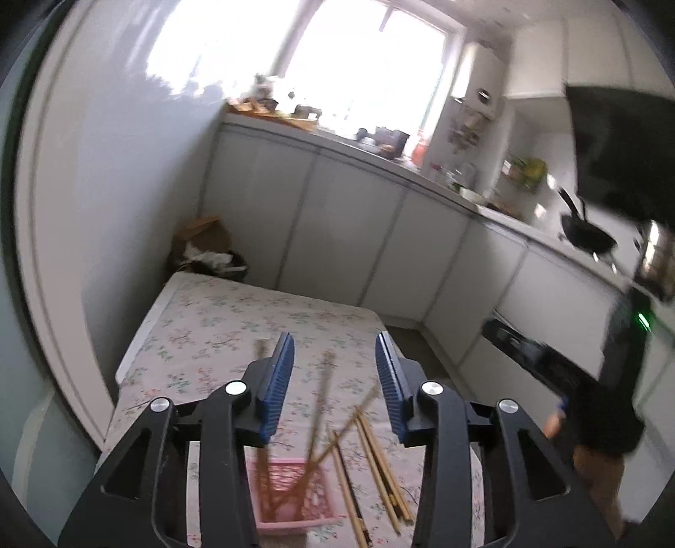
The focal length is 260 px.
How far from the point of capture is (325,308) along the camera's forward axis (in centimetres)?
69.2

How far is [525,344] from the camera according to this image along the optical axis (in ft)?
0.508

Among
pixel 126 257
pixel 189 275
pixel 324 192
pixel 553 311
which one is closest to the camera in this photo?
pixel 126 257

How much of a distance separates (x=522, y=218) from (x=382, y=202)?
3.512 feet

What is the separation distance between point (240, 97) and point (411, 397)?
49.16 inches

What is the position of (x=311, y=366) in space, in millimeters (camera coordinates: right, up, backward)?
(-52, -177, -490)

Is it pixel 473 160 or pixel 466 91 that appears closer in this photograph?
pixel 466 91

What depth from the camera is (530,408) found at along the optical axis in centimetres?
62.3

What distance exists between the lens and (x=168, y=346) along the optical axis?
37.8 cm

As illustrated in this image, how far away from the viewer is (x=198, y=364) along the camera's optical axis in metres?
0.380

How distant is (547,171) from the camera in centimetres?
115.7

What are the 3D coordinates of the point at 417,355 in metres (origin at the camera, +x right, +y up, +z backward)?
(0.394, -0.389, -1.197)

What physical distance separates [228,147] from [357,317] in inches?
30.59

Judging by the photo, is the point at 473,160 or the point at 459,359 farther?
the point at 473,160

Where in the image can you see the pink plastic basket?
(291, 493)

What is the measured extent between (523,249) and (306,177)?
0.901 m

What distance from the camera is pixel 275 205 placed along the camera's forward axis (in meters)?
0.975

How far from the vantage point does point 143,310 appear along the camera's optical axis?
0.576 m
